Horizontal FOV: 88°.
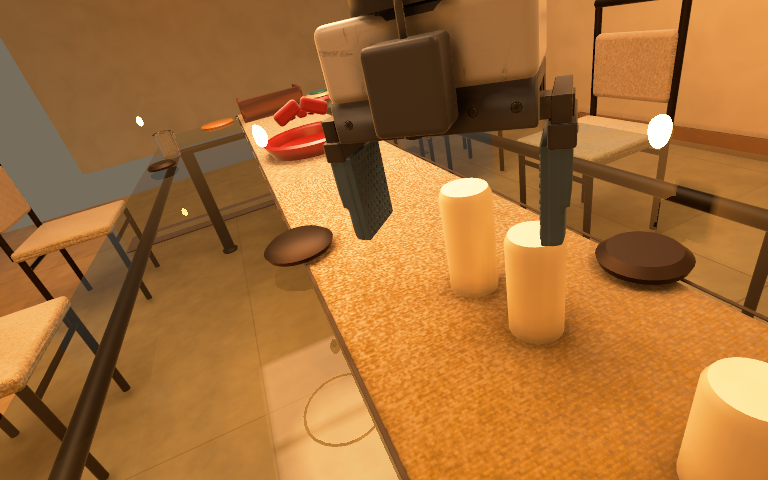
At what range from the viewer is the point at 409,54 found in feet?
0.476

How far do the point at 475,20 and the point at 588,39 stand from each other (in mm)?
3476

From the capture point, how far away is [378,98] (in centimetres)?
15.9

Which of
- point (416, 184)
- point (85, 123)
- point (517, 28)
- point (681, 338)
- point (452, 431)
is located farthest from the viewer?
point (85, 123)

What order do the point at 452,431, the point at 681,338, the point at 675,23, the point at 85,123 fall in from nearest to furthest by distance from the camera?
the point at 452,431 < the point at 681,338 < the point at 675,23 < the point at 85,123

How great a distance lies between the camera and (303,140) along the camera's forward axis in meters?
1.367

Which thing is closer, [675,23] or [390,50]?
[390,50]

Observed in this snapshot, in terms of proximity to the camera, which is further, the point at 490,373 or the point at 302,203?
the point at 302,203

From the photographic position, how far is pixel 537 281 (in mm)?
367

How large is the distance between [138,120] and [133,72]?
528.5 cm

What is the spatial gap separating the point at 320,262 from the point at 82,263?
3095 millimetres

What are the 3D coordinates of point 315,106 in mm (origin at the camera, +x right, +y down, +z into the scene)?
(-222, -432, 1280)

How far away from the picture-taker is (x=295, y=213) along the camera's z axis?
836 mm

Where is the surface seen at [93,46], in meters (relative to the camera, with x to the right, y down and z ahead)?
(-3.894, -2.594, 5.307)

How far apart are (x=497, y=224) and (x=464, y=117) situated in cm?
48.1

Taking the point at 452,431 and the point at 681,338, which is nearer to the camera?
the point at 452,431

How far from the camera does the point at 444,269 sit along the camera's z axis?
55.2 centimetres

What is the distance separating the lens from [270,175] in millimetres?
1115

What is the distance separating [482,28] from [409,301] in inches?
15.35

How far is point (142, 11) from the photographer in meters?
5.354

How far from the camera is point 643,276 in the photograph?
1.435ft

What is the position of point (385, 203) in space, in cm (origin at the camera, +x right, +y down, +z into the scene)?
(0.1, -2.3, 25.4)

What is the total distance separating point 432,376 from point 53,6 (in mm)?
6986
